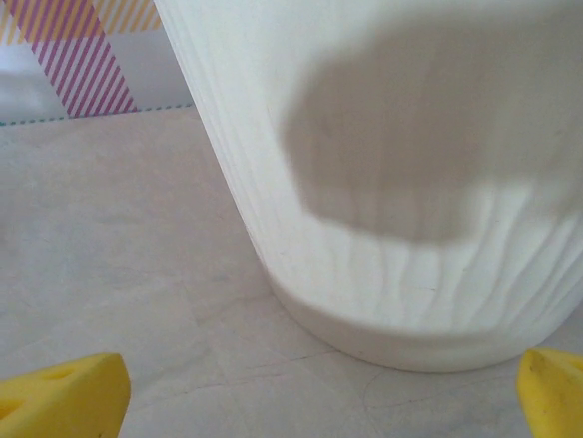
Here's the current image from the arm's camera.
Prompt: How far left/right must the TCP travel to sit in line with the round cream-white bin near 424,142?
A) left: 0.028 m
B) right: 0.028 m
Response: B

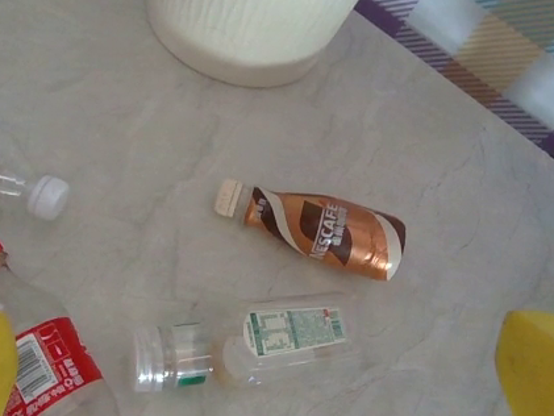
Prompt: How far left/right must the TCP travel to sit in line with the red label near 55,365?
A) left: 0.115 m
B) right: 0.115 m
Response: A

